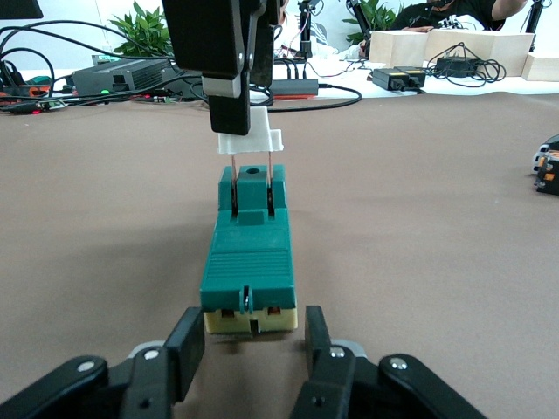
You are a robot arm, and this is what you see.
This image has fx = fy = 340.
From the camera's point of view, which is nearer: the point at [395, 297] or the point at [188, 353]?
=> The point at [188, 353].
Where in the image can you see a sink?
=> Sink not found.
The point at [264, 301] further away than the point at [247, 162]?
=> No.
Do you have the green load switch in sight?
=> Yes.
